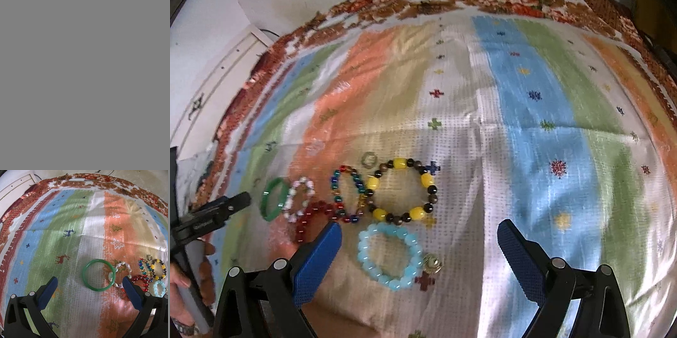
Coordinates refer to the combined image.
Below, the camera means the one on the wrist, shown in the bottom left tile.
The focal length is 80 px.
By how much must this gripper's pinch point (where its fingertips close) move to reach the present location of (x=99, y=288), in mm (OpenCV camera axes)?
(22, 36, 24)

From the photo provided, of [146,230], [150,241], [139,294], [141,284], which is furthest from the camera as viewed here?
[146,230]

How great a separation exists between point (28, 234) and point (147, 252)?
406 mm

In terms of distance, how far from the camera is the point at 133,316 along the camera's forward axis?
0.391 feet

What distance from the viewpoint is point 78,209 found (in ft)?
0.907

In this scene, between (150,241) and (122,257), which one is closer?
(122,257)

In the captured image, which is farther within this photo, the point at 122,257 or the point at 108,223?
the point at 108,223

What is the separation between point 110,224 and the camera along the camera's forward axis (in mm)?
242

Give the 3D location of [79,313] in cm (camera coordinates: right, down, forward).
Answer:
(-1.3, 11.9, 12.8)

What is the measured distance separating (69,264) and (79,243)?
6.2 cm

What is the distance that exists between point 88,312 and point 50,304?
0.269 feet

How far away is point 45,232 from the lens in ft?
0.731

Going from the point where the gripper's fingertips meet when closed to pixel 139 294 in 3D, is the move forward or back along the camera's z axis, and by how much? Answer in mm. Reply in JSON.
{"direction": "back", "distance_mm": 72}

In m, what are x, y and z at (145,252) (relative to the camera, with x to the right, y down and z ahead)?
(0.190, -0.007, 0.195)

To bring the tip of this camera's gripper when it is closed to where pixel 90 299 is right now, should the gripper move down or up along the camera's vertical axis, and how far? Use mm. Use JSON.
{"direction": "down", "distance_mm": 55}

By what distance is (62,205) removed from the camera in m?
0.296

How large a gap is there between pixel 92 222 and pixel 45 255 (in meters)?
0.172

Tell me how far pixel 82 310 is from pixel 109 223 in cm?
25.8

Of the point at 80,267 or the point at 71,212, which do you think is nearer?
the point at 80,267

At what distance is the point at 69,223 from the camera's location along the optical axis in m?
0.238

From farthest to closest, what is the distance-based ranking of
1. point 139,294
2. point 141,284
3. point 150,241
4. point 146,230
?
1. point 146,230
2. point 150,241
3. point 141,284
4. point 139,294

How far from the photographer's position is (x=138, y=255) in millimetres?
191

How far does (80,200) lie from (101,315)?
42.5 cm

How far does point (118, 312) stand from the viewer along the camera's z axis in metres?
0.128

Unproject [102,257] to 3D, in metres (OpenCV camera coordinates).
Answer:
(0.045, 0.009, 0.188)

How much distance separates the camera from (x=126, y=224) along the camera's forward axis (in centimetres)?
24.8

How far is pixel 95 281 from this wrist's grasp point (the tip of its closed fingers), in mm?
42
